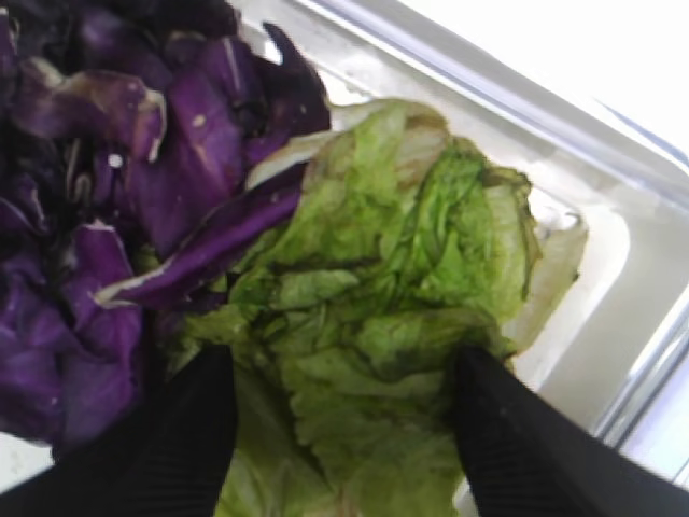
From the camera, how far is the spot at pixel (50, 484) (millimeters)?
68 millimeters
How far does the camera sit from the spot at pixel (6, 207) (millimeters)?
118 millimeters
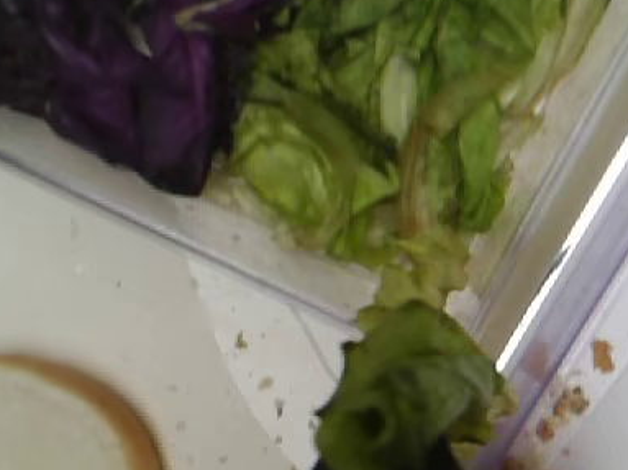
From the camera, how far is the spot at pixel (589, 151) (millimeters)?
235 millimeters
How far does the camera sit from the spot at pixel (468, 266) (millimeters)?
244 millimeters
